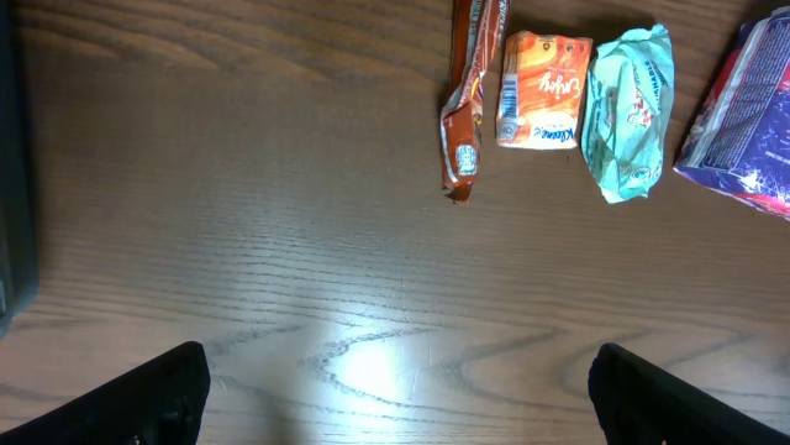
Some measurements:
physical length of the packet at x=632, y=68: 11.1 cm
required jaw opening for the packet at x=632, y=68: 5.4 cm
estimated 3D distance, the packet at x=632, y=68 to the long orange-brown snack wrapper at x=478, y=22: 10.4 cm
